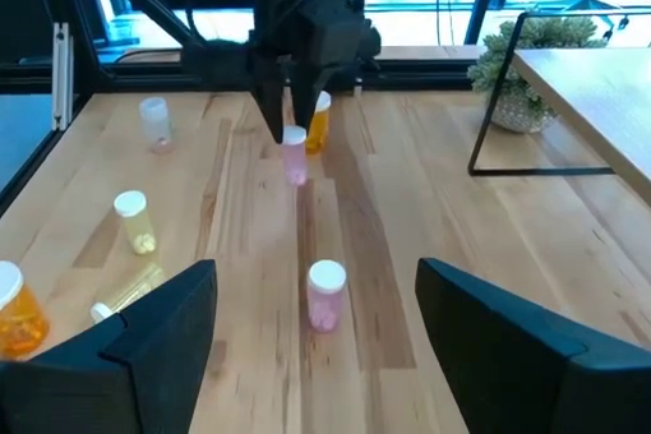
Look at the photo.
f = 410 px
Depth of the pink medicine bottle from the viewer in centimeters? Reply in plain English.
Depth: 43.9 centimeters.
